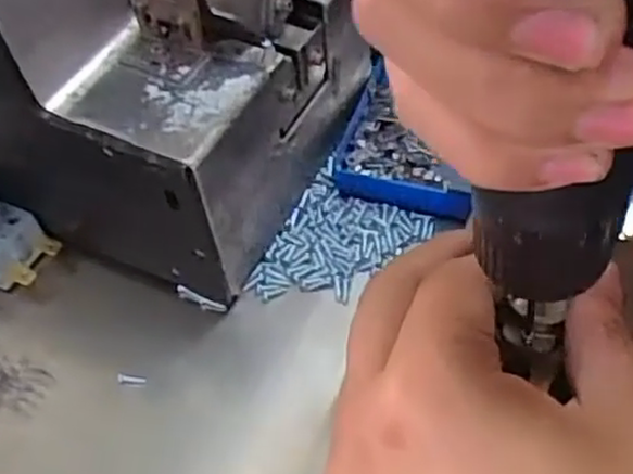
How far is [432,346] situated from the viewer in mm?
175

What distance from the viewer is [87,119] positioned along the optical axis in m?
0.228

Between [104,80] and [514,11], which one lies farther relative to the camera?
[104,80]

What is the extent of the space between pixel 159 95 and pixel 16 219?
95 mm

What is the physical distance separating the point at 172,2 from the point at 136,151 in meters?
0.047

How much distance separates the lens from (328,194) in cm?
30.3

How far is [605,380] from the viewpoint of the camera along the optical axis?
0.197 m

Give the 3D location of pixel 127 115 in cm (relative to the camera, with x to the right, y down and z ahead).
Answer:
(-5.7, -3.7, 22.9)

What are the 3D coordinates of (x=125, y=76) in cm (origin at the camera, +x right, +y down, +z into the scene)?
(-6.0, -5.1, 23.9)

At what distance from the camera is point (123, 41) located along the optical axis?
0.808 feet

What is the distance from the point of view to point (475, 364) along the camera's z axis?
174 mm

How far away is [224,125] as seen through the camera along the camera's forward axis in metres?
0.224

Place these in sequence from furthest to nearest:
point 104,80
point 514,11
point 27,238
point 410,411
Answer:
point 27,238 → point 104,80 → point 410,411 → point 514,11

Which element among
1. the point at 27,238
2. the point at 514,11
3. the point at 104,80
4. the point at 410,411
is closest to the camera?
the point at 514,11

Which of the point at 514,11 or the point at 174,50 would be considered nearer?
the point at 514,11

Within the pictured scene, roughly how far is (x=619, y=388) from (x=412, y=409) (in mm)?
63

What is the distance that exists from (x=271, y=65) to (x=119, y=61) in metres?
0.049

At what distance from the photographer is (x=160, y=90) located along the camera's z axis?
23.4cm

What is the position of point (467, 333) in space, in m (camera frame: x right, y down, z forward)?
(0.037, 0.023, 0.179)

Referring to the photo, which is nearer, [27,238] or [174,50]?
[174,50]

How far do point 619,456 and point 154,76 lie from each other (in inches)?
6.74

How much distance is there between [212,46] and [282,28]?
0.088 ft

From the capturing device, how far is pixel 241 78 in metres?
0.235
